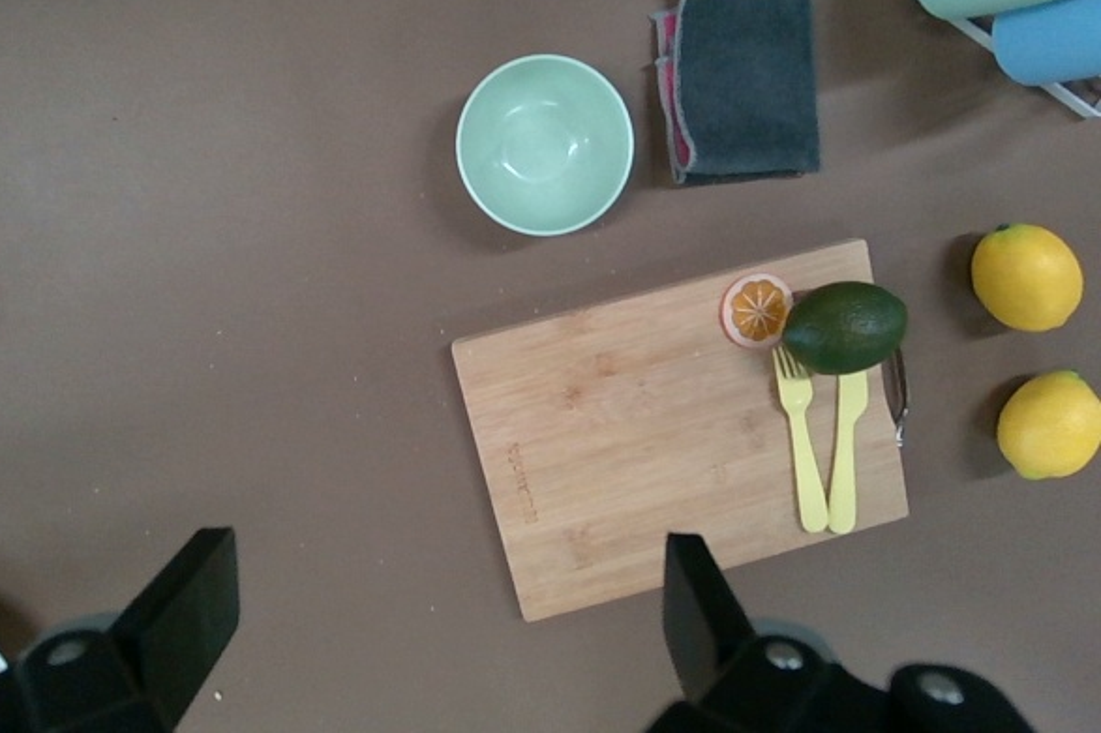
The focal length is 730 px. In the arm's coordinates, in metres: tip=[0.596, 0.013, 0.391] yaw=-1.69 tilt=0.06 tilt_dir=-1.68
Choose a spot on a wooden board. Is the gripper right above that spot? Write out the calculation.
Wooden board: at (653, 433)
Spot straight below the gripper: (456, 305)
Offset right in the image ≈ 0.150 m
Offset up in the image ≈ -0.103 m
Image right, in the arm's axes = (cos(yaw), sin(yaw)) = (cos(-1.69), sin(-1.69)) = (-0.119, -0.993)
Image up, in the arm's axes = (-sin(yaw), cos(yaw)) = (0.993, -0.119)
Move = offset right · image right + offset up · image up = 0.150 · (-0.119, -0.993) + (-0.103) · (0.993, -0.119) = (-0.120, -0.137) m
New position = tip + move = (0.596, 0.013) + (-0.120, -0.137) = (0.476, -0.124) m
Distance to move = √((-0.120)² + (-0.137)²) = 0.182 m
Lined up (within 0.02 m)? 0.182 ≥ 0.02, so no
